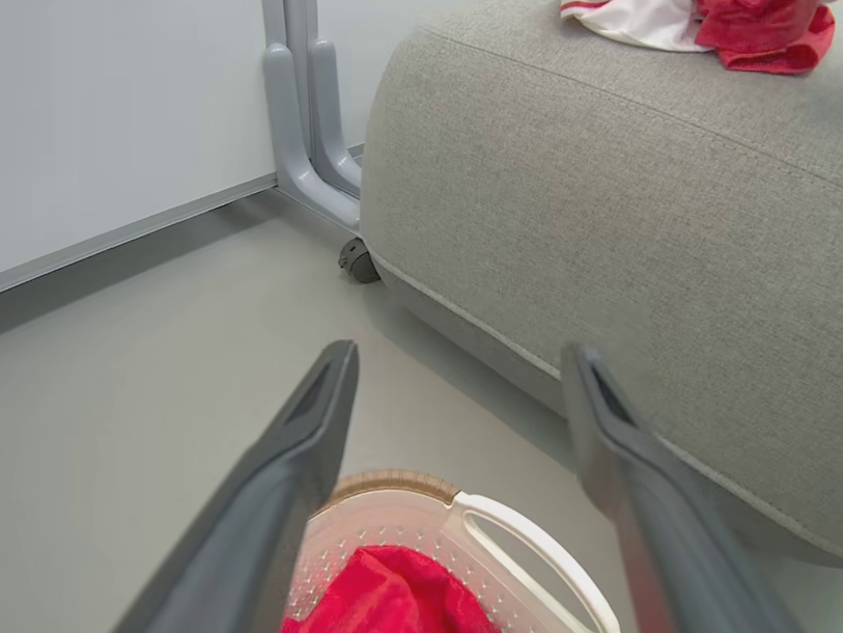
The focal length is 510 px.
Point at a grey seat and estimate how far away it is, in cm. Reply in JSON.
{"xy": [814, 240], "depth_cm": 27.6}
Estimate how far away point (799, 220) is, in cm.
27.8
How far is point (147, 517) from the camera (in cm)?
41.2
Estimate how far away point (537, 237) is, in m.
0.371
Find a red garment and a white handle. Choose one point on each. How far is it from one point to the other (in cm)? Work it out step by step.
Red garment: at (768, 22), depth: about 30.0 cm
White handle: at (473, 506), depth: about 28.6 cm
Difference in the image plane: about 34.2 cm
Depth difference = 30.0 - 28.6 = 1.4 cm
Straight-line distance = sqrt(difference in the image plane^2 + depth difference^2) = sqrt(34.2^2 + 1.4^2) = 34.2 cm
